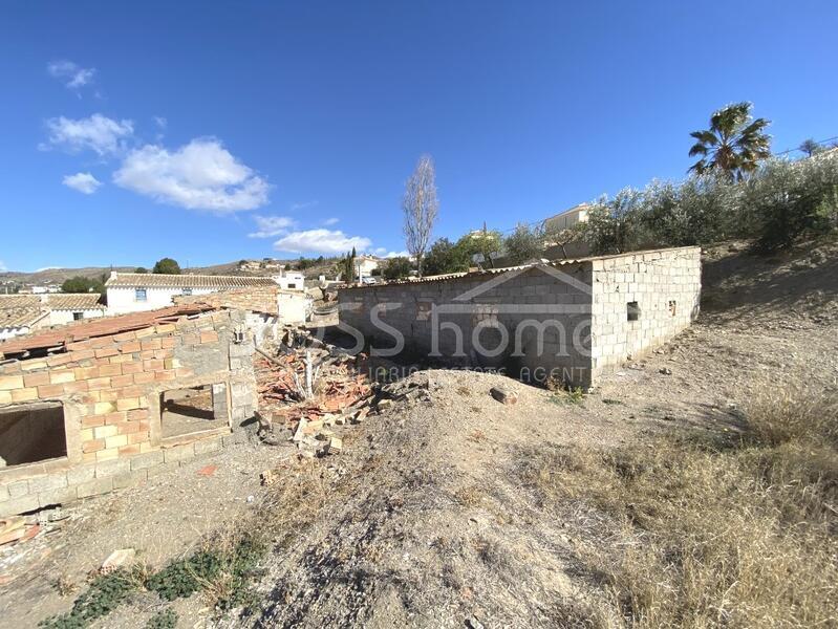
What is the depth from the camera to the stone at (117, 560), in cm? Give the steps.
Edge pixels: (100, 566), (136, 554)
Real size parallel to the image plane ≈ 40.6 cm
Apparent size = √((136 − 100)² + (566 − 554)²) = 38 px
Focal length ≈ 360 px
Depth = focal length × real size / apparent size = 360 × 40.6 / 38 = 384.6 cm
